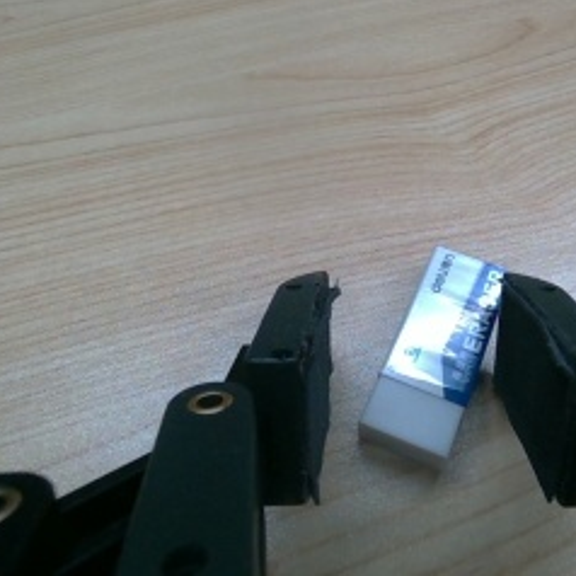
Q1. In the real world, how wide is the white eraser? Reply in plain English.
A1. Best guess: 0.6 inches.

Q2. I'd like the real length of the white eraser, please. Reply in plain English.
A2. 1.7 inches.

